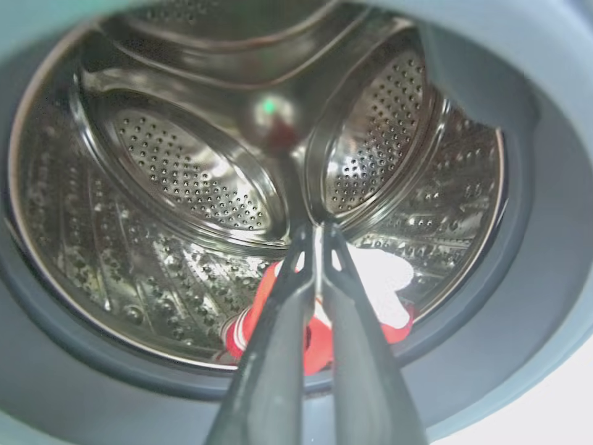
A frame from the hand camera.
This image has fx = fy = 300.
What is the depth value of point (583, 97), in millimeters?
Relative to the camera, point (583, 97) sits at a depth of 72 mm.

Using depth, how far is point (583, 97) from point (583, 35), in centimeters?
From point (583, 97) to point (583, 35) it is 1.7 cm.

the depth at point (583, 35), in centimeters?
Relative to the camera, point (583, 35) sits at a depth of 6.3 cm.

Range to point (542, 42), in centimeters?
The distance from the camera to point (542, 42) is 6.3 cm.

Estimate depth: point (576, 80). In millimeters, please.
The depth of point (576, 80) is 69 mm.

